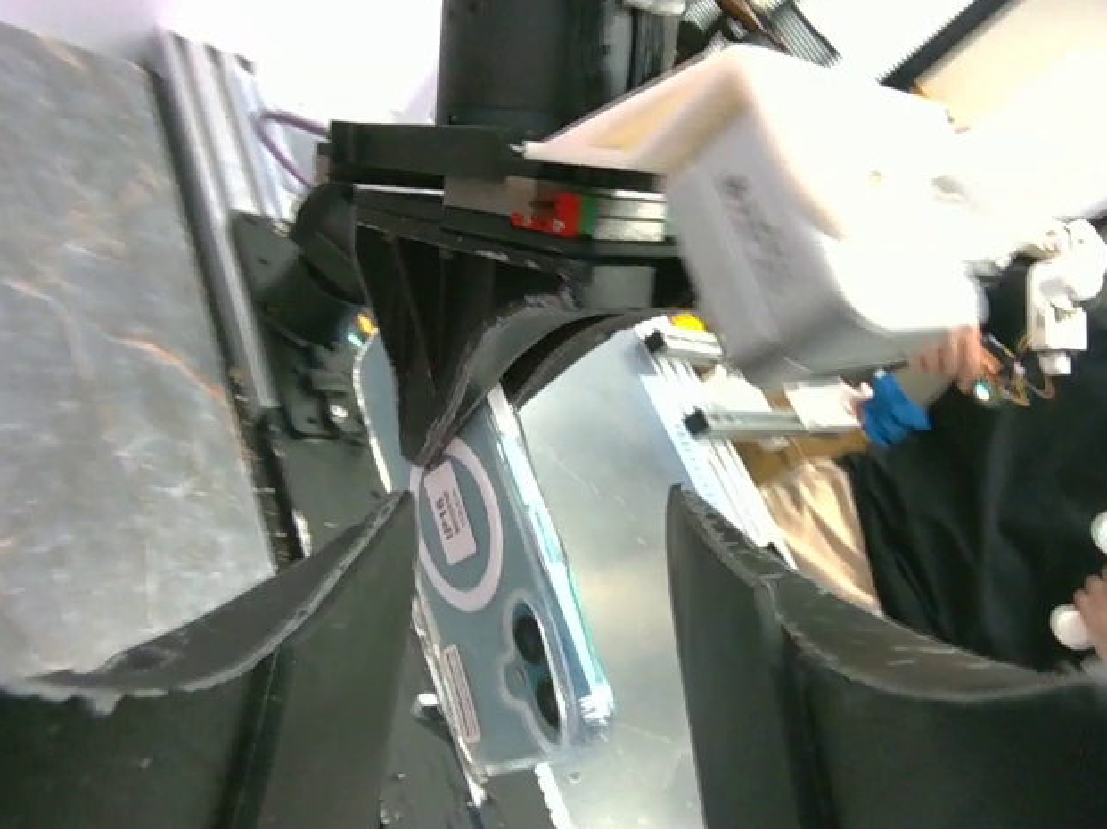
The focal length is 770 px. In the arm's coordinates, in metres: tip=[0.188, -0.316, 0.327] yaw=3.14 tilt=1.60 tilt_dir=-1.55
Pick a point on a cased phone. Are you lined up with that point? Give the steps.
Cased phone: at (519, 681)
Spot straight below the gripper: (541, 499)
Error right in the picture ≈ 0.050 m (as if seen from straight overhead; perspective puts the point's pixel left of the landing spot)
Error up in the picture ≈ 0.002 m
Picture right, in the arm's axes = (cos(yaw), sin(yaw)) = (cos(3.14), sin(3.14)) = (-1.000, 0.002)
Picture up, in the arm's axes = (-sin(yaw), cos(yaw)) = (-0.002, -1.000)
Move = error right × picture right + error up × picture up = 0.050 × (-1.000, 0.002) + 0.002 × (-0.002, -1.000) = (-0.050, -0.002) m
Goal = tip + move = (0.188, -0.316) + (-0.050, -0.002) = (0.138, -0.318) m
Length of the move = √((-0.050)² + (-0.002)²) = 0.050 m
Lined up (within 0.02 m)? 0.050 ≥ 0.02, so no
